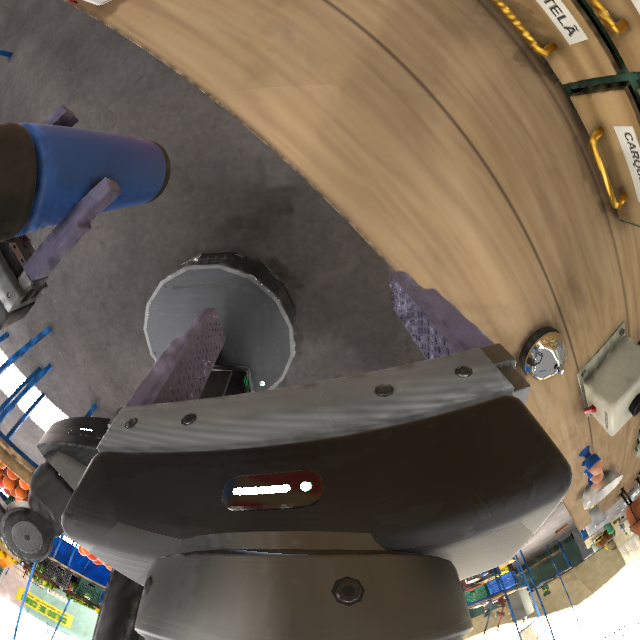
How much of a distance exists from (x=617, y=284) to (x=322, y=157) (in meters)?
0.519

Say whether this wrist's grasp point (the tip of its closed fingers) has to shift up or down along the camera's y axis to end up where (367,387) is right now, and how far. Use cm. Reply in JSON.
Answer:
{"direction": "down", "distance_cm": 2.4}

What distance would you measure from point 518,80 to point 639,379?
1.685 ft

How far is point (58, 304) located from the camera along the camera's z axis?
3.896 feet

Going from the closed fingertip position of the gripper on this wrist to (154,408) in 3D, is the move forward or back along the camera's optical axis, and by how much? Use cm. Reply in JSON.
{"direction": "back", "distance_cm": 10.9}

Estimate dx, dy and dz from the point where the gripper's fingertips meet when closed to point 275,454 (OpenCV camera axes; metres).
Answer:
(0.001, 0.035, -0.130)

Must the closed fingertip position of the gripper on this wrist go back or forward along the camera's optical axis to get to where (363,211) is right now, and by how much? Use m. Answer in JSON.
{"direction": "forward", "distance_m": 0.098}

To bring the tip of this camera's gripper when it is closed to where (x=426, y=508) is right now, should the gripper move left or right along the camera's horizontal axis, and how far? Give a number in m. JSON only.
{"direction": "right", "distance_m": 0.027}

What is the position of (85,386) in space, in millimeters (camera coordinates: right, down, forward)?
(-1460, 414, 1427)

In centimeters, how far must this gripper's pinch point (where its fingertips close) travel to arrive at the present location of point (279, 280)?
95.1

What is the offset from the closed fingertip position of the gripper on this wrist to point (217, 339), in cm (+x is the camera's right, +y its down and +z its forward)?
(-5.3, 2.0, -0.8)

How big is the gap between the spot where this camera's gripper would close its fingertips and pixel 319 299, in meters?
1.066

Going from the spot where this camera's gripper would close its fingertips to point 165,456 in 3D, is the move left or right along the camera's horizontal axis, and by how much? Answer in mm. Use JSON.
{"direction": "left", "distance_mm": 26}

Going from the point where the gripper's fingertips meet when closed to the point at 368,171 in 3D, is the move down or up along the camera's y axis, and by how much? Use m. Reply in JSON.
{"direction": "up", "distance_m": 0.137}

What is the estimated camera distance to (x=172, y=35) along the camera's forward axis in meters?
0.183

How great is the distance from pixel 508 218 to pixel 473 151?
8.9cm

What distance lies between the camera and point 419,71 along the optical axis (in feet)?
0.711

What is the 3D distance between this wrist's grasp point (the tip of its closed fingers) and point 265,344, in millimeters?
884

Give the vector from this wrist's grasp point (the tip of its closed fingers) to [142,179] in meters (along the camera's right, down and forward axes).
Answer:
(-0.155, -0.123, 0.038)

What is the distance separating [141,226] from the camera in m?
1.066
